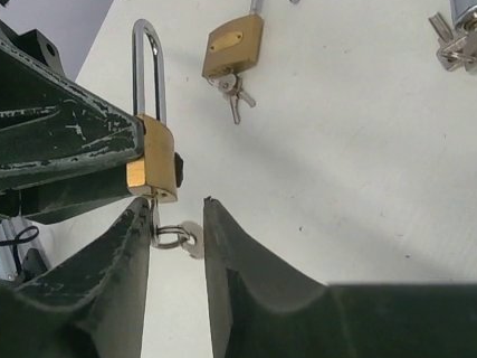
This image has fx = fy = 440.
Would a line sliding down from the top of the photo reach the small silver key at (230,86) before the brass padlock at (151,172)?
Yes.

If the small silver key at (230,86) tows the brass padlock at (151,172) behind it, which way is the pair heading in the image, left or right?
Right.

If this image were rotated a full 360 degrees, on which side of the brass padlock at (151,172) would the small silver key at (230,86) be, right or left?
Right.

A shout from the camera bounces off each object. Which of the small silver key at (230,86) or the brass padlock at (151,172) sends its echo back slower?
The small silver key.

